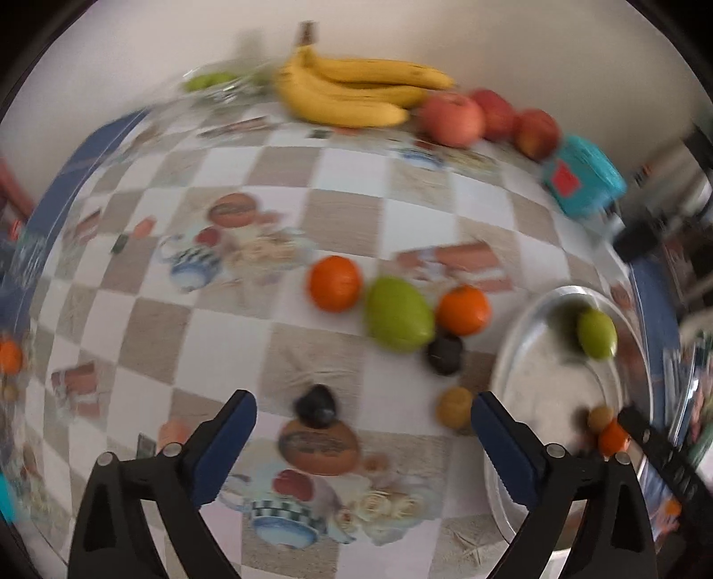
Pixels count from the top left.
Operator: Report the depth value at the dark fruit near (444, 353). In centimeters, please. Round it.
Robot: About 16 centimeters
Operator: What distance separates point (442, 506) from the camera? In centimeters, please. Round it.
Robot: About 15 centimeters
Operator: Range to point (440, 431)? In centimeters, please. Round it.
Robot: About 16 centimeters
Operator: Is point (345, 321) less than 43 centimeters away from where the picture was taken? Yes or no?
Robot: Yes
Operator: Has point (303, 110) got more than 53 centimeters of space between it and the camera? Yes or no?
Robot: No
